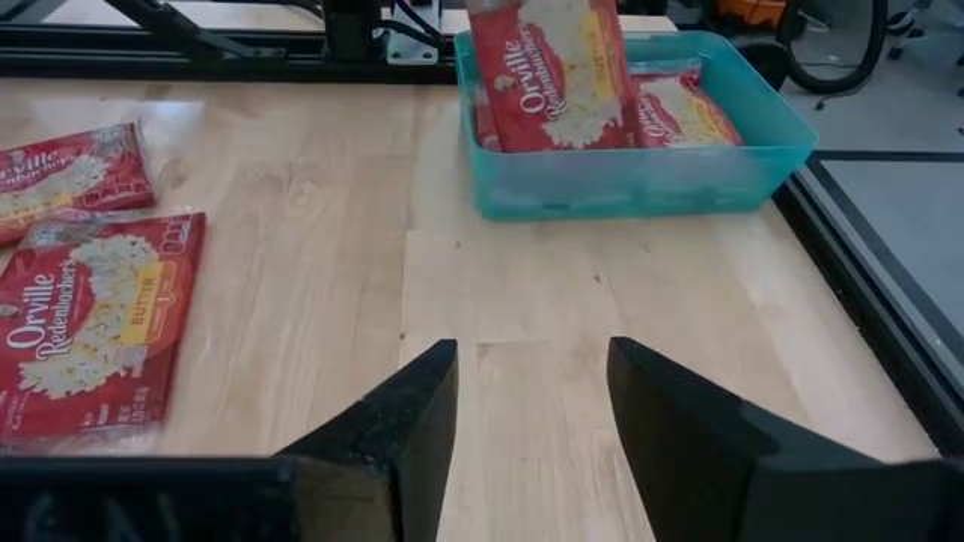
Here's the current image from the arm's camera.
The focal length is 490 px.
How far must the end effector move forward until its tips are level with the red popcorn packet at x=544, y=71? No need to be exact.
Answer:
Looks like 29 centimetres.
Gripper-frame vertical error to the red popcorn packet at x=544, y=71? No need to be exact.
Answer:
Move the gripper 7 centimetres up.
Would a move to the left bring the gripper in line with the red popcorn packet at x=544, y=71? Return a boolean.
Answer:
False
